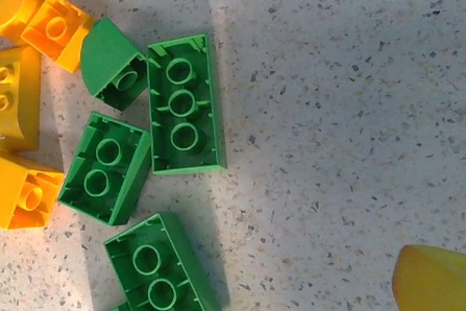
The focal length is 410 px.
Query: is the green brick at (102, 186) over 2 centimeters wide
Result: Yes
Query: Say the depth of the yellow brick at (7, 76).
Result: 22.4 centimeters
